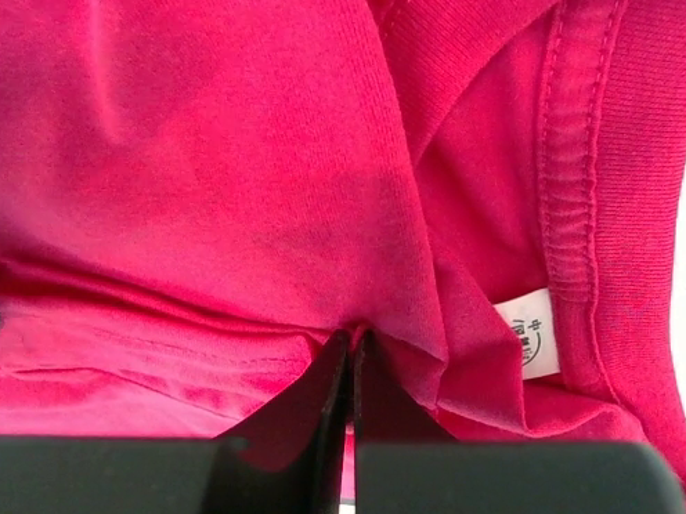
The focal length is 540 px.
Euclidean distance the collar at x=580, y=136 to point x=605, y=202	16 mm
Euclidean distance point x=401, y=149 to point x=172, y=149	45 mm
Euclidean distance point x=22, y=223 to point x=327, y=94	82 mm
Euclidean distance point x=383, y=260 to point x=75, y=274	82 mm
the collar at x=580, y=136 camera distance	100 mm
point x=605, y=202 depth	107 mm
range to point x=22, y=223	130 mm
